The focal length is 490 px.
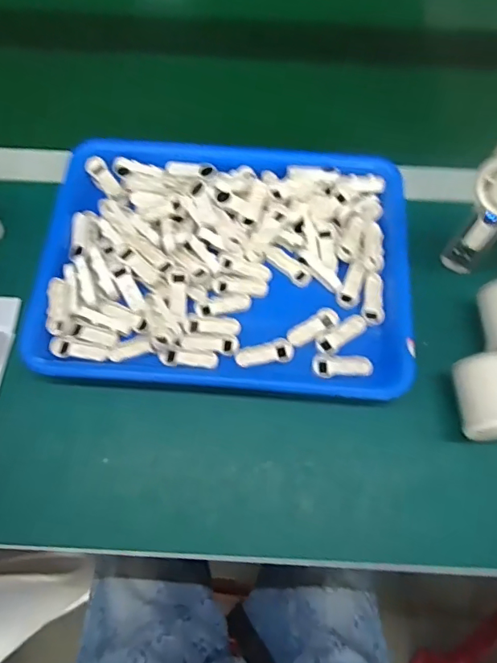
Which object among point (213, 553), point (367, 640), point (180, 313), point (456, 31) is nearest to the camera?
point (213, 553)

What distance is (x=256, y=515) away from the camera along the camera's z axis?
15.60 inches

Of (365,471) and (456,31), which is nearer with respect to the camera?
(365,471)

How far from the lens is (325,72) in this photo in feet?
2.35

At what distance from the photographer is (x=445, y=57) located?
64.3 cm

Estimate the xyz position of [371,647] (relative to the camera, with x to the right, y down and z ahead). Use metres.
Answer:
(0.130, 0.335, 0.516)

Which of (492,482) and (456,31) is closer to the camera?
(492,482)

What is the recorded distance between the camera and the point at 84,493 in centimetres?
40.4

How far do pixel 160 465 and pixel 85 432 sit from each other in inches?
2.82

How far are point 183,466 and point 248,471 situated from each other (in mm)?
56

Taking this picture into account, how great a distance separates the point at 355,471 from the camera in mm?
403

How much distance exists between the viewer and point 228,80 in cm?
72.2

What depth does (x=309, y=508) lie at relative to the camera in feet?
1.28

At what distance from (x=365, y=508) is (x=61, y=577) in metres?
0.51

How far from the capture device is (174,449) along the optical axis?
42.3cm

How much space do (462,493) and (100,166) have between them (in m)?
0.46

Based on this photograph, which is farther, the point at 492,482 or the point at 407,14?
the point at 407,14

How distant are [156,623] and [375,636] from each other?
23.7 centimetres

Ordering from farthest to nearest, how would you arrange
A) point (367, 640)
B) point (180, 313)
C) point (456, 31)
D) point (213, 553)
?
1. point (456, 31)
2. point (367, 640)
3. point (180, 313)
4. point (213, 553)

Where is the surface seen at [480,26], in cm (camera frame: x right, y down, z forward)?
(30.1, -39.5, 63.1)

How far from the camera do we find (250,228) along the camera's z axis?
465 millimetres

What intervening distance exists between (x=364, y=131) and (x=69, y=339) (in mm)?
522

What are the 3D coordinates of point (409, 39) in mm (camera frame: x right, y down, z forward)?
(222, -403, 670)
